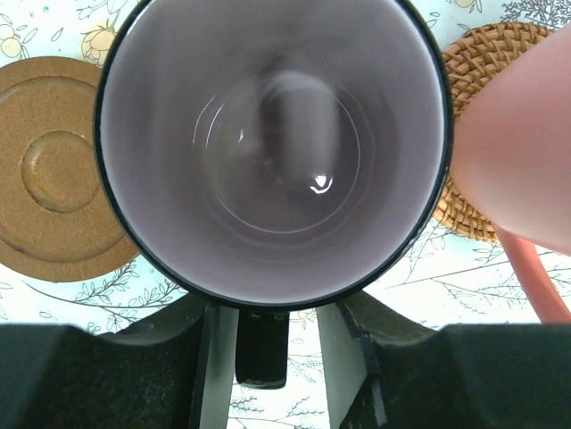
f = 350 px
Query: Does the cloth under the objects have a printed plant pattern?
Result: Yes, it is printed with leafy sprigs.
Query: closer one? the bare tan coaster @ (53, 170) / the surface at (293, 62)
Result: Of the bare tan coaster @ (53, 170) and the surface at (293, 62), the shallower in depth is the surface at (293, 62).
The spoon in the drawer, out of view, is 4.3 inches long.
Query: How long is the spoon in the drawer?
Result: 4.3 inches
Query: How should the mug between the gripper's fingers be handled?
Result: Grip its handle firmly and keep it level.
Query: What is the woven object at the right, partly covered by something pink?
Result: It is a round woven coaster that looks like wicker.
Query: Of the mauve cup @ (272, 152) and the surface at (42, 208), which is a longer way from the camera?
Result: Comparing how far the mauve cup @ (272, 152) and the surface at (42, 208) are from the camera, the farther is the surface at (42, 208).
